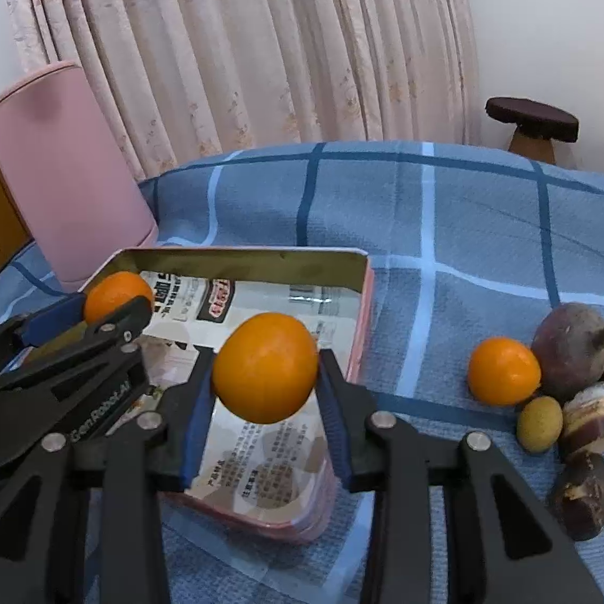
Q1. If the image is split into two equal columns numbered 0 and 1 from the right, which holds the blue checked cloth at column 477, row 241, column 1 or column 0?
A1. Column 0

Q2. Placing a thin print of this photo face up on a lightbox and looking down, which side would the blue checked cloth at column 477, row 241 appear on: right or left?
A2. Right

